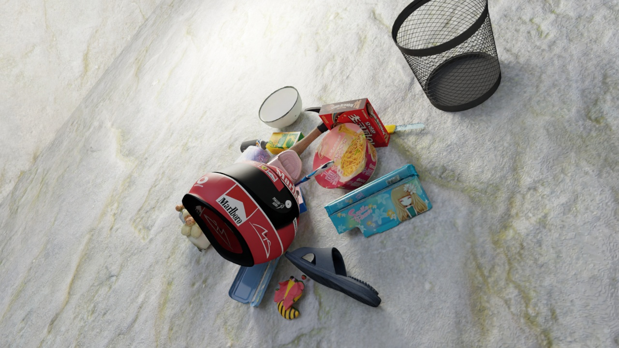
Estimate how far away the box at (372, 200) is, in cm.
104.2
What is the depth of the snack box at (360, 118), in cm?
116.9
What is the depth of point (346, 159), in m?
1.101
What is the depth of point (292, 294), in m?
1.008
